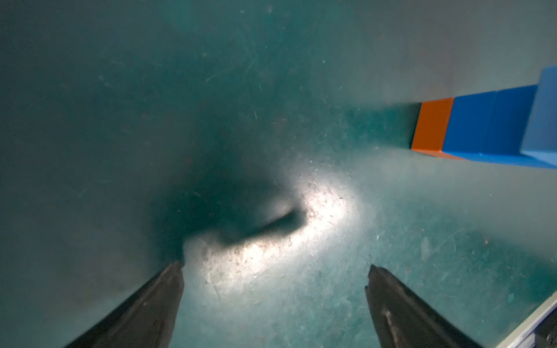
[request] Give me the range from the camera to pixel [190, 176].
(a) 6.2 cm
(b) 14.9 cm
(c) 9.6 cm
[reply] (c) 9.6 cm
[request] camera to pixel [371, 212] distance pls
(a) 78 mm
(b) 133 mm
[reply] (b) 133 mm
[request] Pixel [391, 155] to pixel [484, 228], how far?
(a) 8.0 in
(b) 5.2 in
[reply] (b) 5.2 in
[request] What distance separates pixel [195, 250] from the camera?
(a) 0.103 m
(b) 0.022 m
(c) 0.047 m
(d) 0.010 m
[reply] (a) 0.103 m
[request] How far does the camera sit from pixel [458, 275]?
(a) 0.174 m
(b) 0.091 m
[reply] (a) 0.174 m
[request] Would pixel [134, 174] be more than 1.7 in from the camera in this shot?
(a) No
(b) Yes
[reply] (b) Yes
